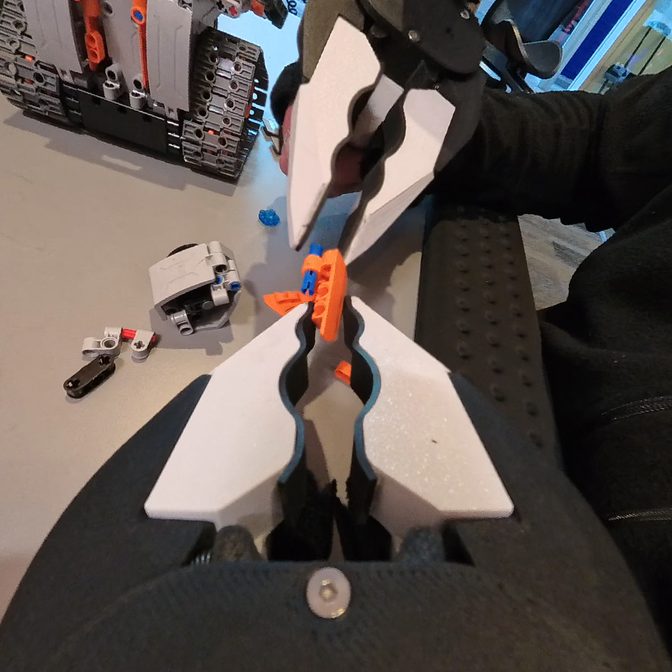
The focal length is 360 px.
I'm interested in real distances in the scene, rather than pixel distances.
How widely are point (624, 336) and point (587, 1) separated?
5.11 m

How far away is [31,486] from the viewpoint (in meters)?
0.14

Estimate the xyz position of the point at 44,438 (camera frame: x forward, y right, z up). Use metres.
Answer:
(0.151, -0.123, -0.043)

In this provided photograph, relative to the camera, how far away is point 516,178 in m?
0.34

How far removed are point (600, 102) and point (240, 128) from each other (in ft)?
1.06

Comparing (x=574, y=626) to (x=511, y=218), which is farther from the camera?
(x=511, y=218)

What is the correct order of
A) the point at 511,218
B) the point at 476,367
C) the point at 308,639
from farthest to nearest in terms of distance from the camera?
1. the point at 511,218
2. the point at 476,367
3. the point at 308,639

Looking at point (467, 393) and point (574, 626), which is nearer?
point (574, 626)

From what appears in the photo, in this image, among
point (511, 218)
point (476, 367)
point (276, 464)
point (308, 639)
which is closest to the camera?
point (308, 639)

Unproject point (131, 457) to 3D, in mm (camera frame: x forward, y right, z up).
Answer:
(72, -41, -24)

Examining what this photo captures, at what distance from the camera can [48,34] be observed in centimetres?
21.1

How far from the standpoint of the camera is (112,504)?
0.06 meters

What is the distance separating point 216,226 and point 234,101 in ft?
0.28

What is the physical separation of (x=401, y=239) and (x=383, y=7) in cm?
17.4

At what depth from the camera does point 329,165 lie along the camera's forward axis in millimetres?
142

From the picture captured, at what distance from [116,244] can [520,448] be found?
0.782ft

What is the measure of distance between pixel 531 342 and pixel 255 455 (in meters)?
0.25

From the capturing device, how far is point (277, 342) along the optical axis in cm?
10.6

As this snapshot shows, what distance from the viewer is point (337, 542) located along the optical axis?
0.17 m

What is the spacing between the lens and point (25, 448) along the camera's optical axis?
0.483 ft

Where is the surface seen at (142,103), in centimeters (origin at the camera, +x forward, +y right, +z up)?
(24.4, -13.0, 15.5)

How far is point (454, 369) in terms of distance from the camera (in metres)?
0.22

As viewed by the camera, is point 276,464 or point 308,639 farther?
point 276,464
